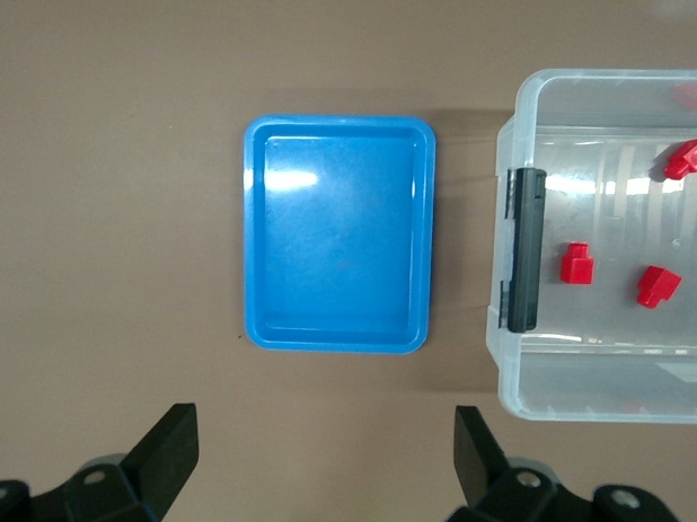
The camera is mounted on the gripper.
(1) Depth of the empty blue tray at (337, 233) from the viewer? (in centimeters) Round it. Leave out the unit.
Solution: 64
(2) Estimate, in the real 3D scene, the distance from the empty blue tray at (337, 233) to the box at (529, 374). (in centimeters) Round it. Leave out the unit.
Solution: 33
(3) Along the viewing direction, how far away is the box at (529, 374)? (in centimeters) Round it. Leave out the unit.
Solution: 58
